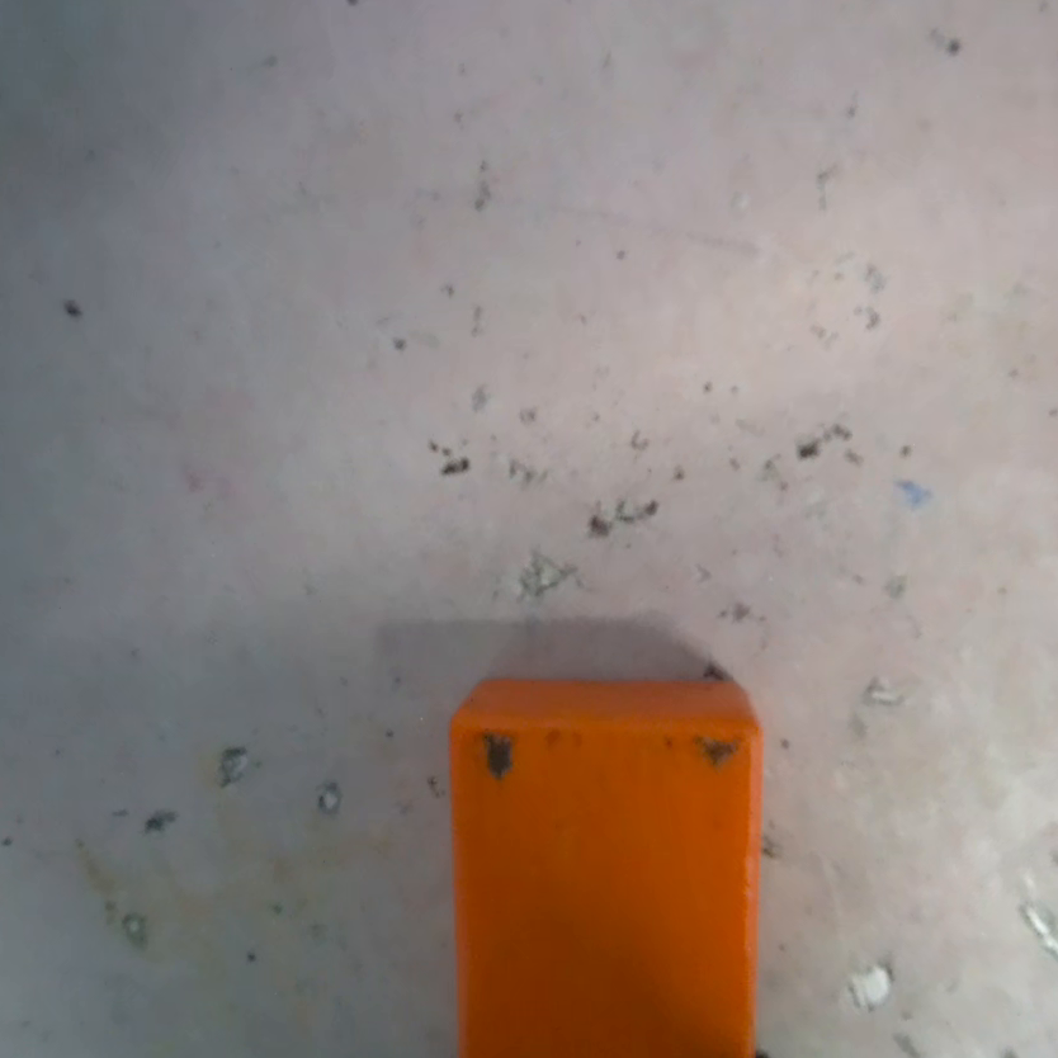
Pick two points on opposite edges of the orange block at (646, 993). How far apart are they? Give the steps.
Actual size ≈ 2.7 cm
Edges: (459, 993), (755, 993)
Apparent size = 755 − 459 = 296 px
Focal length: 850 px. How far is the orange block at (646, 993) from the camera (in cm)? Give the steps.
Depth = focal length × actual size ÷ apparent size = 850 × 2.7 ÷ 296 = 7.8 cm
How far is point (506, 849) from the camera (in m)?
0.078
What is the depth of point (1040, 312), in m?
0.080
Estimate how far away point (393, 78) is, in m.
0.079
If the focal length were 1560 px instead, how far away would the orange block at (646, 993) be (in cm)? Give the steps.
Depth = focal length × actual size ÷ apparent size = 1560 × 2.7 ÷ 296 = 14.2 cm
